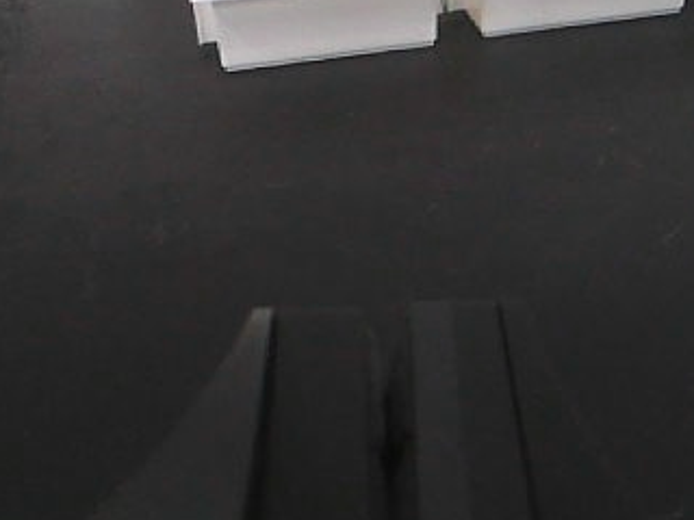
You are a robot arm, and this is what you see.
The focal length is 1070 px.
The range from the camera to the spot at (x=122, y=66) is 0.657 m.
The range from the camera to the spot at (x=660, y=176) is 0.498 m.
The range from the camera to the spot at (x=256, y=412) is 0.096 m.
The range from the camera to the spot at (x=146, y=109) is 0.603 m.
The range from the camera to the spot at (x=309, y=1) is 0.608 m.
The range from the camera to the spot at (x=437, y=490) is 0.087 m.
